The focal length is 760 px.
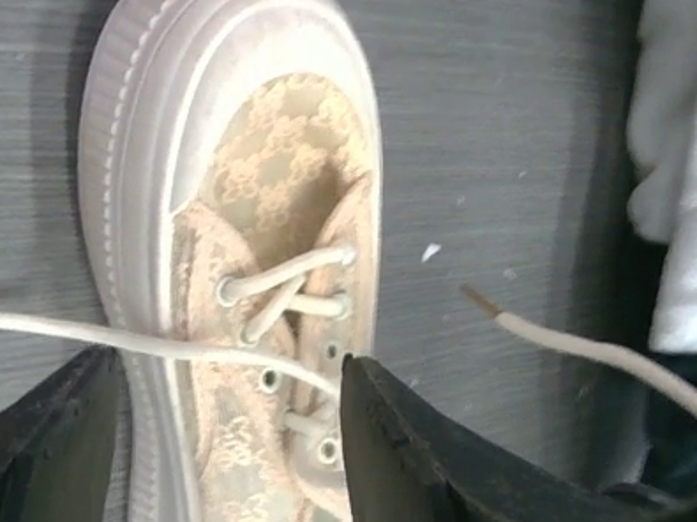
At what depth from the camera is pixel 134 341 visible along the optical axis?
0.211 m

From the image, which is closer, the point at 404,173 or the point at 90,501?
the point at 90,501

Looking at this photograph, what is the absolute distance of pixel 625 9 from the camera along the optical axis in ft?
1.330

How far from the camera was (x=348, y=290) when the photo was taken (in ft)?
0.813

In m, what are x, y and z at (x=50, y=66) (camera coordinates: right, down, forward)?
(-0.086, -0.057, 0.211)

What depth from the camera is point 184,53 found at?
19.1 centimetres

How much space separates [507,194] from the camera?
1.241ft

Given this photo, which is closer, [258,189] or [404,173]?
[258,189]

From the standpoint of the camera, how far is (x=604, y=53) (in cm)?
40.2

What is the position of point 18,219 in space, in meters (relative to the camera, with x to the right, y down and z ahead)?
(-0.098, -0.012, 0.215)

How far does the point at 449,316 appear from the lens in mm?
371

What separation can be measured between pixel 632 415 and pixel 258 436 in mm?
378

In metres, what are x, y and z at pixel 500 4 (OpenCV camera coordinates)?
(0.063, -0.110, 0.339)

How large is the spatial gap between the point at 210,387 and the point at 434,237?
16.1 cm

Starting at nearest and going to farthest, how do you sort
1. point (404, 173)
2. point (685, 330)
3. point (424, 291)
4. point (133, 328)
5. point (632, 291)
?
point (133, 328)
point (404, 173)
point (424, 291)
point (685, 330)
point (632, 291)

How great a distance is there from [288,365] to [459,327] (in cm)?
17.1

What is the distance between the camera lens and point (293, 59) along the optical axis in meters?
0.206

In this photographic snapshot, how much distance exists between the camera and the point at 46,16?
0.680ft

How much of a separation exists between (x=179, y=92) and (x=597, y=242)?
1.023 feet

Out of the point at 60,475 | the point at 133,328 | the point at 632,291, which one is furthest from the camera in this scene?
the point at 632,291

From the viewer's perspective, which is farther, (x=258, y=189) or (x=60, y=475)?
(x=258, y=189)

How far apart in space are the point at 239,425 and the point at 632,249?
11.88 inches

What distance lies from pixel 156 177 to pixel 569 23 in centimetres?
25.2
